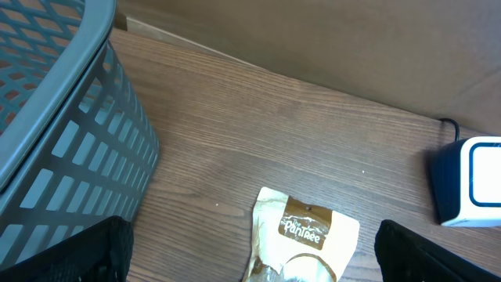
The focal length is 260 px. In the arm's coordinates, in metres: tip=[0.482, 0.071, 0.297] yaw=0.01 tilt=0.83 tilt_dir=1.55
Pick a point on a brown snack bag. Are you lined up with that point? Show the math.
Brown snack bag: at (305, 235)
Spot straight below the gripper: (243, 239)
Gap right in the image ≈ 0.086 m
Gap up in the image ≈ 0.006 m
Image right, in the arm's axes = (cos(yaw), sin(yaw)) = (cos(0.01), sin(0.01)) = (1.000, 0.010)
Image up, in the arm's axes = (-sin(yaw), cos(yaw)) = (-0.010, 1.000)
Move = gap right × image right + gap up × image up = 0.086 × (1.000, 0.010) + 0.006 × (-0.010, 1.000) = (0.086, 0.007) m
New position = tip + move = (0.482, 0.071) + (0.086, 0.007) = (0.568, 0.078) m
Length of the move = √(0.086² + 0.007²) = 0.086 m
Lined up (within 0.02 m)? 0.086 ≥ 0.02, so no
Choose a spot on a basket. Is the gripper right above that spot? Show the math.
Basket: at (79, 140)
Spot straight below the gripper: (243, 239)
Gap right in the image ≈ -0.124 m
Gap up in the image ≈ 0.065 m
Image right, in the arm's axes = (cos(yaw), sin(yaw)) = (cos(0.01), sin(0.01)) = (1.000, 0.010)
Image up, in the arm's axes = (-sin(yaw), cos(yaw)) = (-0.010, 1.000)
Move = gap right × image right + gap up × image up = -0.124 × (1.000, 0.010) + 0.065 × (-0.010, 1.000) = (-0.125, 0.064) m
New position = tip + move = (0.482, 0.071) + (-0.125, 0.064) = (0.357, 0.135) m
Length of the move = √((-0.125)² + 0.064²) = 0.140 m
Lined up (within 0.02 m)? 0.140 ≥ 0.02, so no
